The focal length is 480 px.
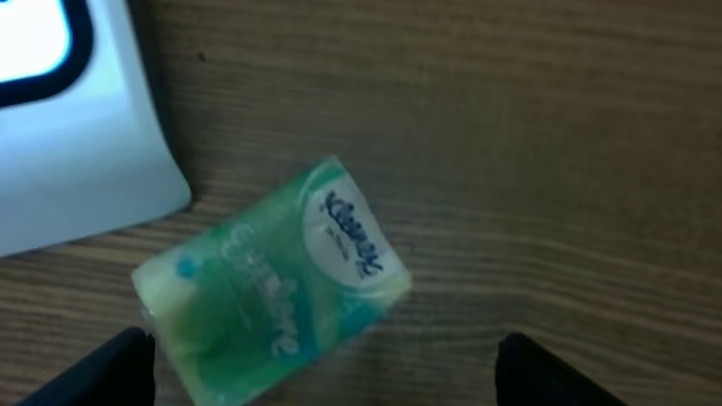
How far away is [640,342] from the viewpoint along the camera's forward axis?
0.182 metres

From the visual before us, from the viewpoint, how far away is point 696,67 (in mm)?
209

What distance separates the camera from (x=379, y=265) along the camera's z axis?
150 mm

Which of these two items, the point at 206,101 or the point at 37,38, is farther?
the point at 206,101

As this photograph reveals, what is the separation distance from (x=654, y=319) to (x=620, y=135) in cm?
7.3

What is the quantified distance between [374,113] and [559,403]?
13.3cm

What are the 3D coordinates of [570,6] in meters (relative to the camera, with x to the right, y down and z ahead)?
(0.092, -0.086, 0.207)

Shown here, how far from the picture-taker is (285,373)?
0.146 metres

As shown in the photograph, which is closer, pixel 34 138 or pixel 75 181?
pixel 34 138

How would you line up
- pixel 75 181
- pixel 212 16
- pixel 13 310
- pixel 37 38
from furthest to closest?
1. pixel 212 16
2. pixel 13 310
3. pixel 75 181
4. pixel 37 38

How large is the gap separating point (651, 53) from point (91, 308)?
0.245m

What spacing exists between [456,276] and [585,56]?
111mm

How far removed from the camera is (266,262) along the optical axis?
5.66 inches

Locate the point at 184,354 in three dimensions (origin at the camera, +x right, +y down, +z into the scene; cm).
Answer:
(-5.2, 4.4, 13.8)

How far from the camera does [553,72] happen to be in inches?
7.87

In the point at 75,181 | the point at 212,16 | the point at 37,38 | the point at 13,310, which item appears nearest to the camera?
the point at 37,38

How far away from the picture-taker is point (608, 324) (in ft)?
0.597

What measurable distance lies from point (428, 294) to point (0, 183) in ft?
0.451

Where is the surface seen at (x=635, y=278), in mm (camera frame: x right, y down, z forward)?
(105, 29, 187)

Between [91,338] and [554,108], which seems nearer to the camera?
[91,338]

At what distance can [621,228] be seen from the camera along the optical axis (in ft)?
0.623

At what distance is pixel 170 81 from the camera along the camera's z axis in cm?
17.7

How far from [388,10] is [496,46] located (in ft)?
0.157
